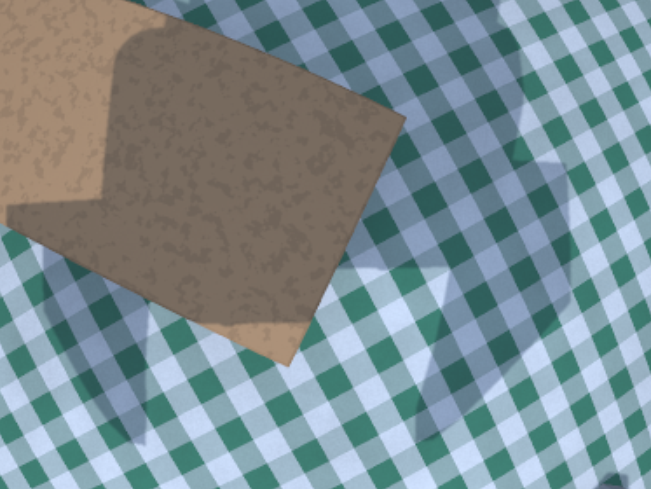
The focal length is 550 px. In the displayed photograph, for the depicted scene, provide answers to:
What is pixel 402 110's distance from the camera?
16.2 centimetres

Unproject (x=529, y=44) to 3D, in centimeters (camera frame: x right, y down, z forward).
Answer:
(6.8, -6.7, 16.7)

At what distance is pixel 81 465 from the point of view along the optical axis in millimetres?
150

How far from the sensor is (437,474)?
157 mm

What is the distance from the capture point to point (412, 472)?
0.515ft

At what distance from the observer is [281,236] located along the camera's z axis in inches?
5.29

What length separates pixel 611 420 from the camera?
162 mm

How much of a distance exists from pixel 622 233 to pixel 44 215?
6.89 inches

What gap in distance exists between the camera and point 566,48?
16.8 cm

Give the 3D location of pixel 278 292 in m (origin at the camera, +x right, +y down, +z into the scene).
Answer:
(-0.011, 0.012, 0.134)

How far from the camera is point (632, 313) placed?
0.17 metres
